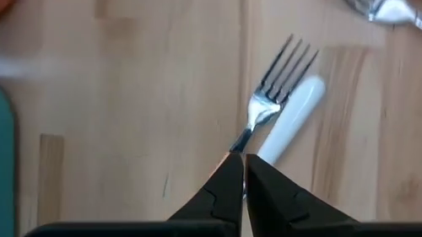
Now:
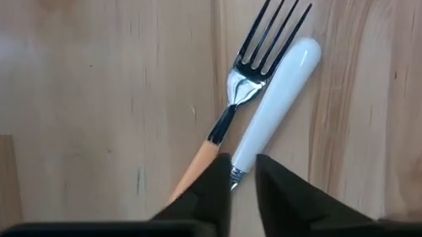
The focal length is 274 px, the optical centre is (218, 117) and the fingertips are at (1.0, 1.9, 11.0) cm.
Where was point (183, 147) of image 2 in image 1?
[207, 158]
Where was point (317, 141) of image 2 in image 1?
[320, 161]
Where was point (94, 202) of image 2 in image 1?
[123, 202]
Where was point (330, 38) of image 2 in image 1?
[333, 78]
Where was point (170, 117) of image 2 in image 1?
[199, 131]
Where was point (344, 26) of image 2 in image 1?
[344, 70]
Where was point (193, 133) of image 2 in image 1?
[217, 146]
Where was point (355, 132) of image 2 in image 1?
[352, 157]
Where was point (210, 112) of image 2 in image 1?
[233, 130]
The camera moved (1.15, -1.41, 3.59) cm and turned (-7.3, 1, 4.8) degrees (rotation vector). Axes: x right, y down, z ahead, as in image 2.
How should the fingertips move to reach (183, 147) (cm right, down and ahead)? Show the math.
In image 1: (207, 158)
Lens distortion: small
Corrected for the turn = (207, 158) rotated by (7.3, -1, -4.8) degrees = (204, 124)
Shift in y = 124 - 147 = -23 px
Pixels from centre = 124 - 117 = 7 px
Depth = (focal length * move down - pixels from centre * move ahead) / shift = (274 * (-1.41) - 7 * 3.59) / (-23) = (-386.34 - 25.13) / (-23) = -411.47 / (-23) = 17.9 cm
Right of the camera = (x - centre x) * depth / focal length = (183 - 218) * 17.9 / 274 = -2.3 cm
Down from the camera = (y - centre y) * depth / focal length = (147 - 117) * 17.9 / 274 = 2.0 cm
From the fingertips = (right, down, depth) - fingertips = (-2.3, 2.0, 17.9) - (1.0, 1.9, 11.0) = (-3.3, 0.1, 6.9) cm
If I closed now, would that point be between the fingertips? no
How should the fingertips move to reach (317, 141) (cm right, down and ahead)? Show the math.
In image 1: (320, 161)
Lens distortion: small
Corrected for the turn = (320, 161) rotated by (7.3, -1, -4.8) degrees = (315, 117)
Shift in y = 117 - 141 = -24 px
Pixels from centre = 117 - 117 = 0 px
Depth = (focal length * move down - pixels from centre * move ahead) / shift = (274 * (-1.41) - 0 * 3.59) / (-24) = (-386.34 - 0) / (-24) = -386.34 / (-24) = 16.1 cm
Right of the camera = (x - centre x) * depth / focal length = (317 - 218) * 16.1 / 274 = 5.8 cm
Down from the camera = (y - centre y) * depth / focal length = (141 - 117) * 16.1 / 274 = 1.4 cm
From the fingertips = (right, down, depth) - fingertips = (5.8, 1.4, 16.1) - (1.0, 1.9, 11.0) = (4.8, -0.5, 5.1) cm
If I closed now, would that point be between the fingertips? no
